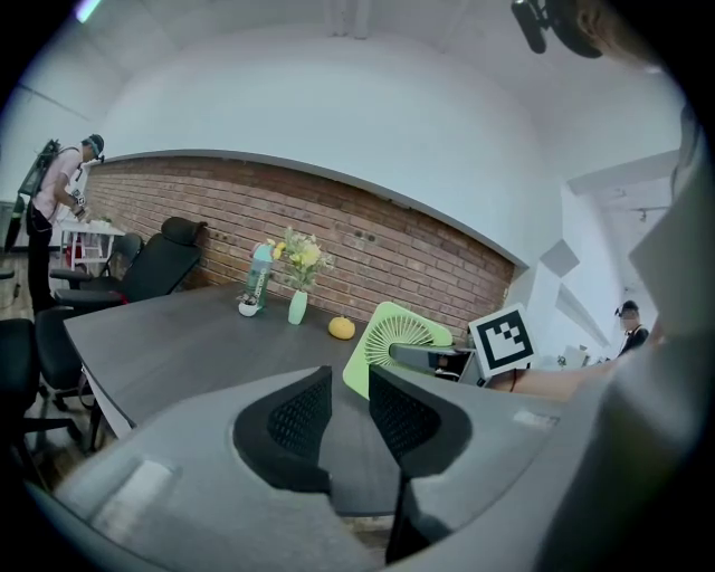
Distance from camera: which is greater, the point at [332, 247] or the point at [334, 429]?
=> the point at [332, 247]
Estimate the distance that separates the point at [334, 429] and the point at [282, 335]. (Unit: mm) A rough figure will do.
=> 334 mm
If I drew a straight line from the point at [332, 247] to the point at [361, 440], how long would it be? (Unit: mm) A rough figure will do.
=> 810 mm
